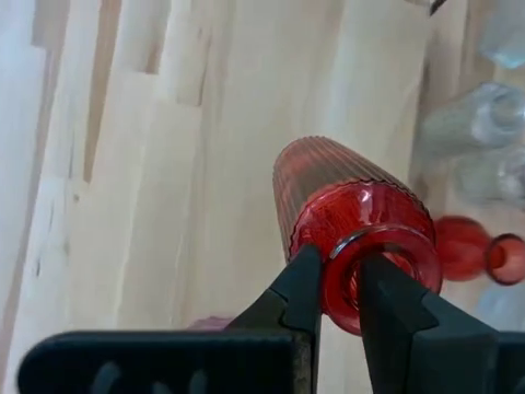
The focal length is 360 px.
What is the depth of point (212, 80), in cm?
30.9
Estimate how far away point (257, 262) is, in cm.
31.5
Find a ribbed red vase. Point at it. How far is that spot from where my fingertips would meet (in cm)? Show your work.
Where the fingertips would meet: at (342, 261), depth: about 11.0 cm
Ribbed red vase: at (352, 212), depth: about 10.5 cm
Forward = object depth - fingertip depth = 10.5 - 11.0 = -0.5 cm
Right of the fingertips: about 0.3 cm
Down from the fingertips: about -1.5 cm
Total distance = sqrt(forward^2 + right^2 + down^2) = sqrt((-0.5)^2 + 0.3^2 + (-1.5)^2) = 1.6 cm
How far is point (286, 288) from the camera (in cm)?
7.5
